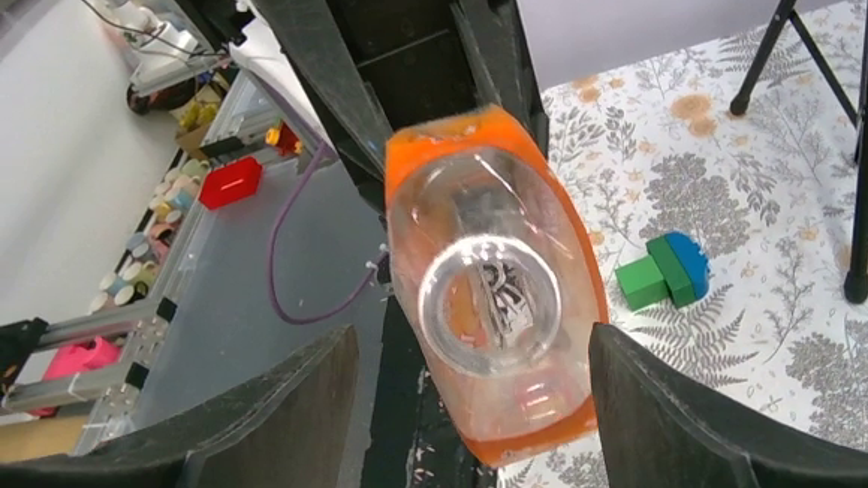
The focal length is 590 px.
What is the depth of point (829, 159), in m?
0.581
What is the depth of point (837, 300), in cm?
49.5
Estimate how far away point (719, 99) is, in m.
0.690
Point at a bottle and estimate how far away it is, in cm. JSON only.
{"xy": [497, 282], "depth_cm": 12.7}
